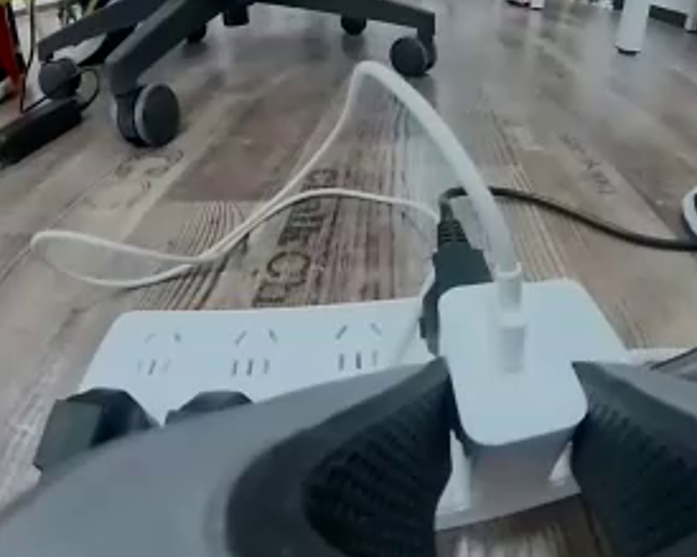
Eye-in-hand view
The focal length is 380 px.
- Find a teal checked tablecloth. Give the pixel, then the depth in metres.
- I'd need a view that shows the teal checked tablecloth, and this one doesn't.
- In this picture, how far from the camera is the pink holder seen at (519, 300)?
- I can't answer that: there isn't a pink holder in the photo.
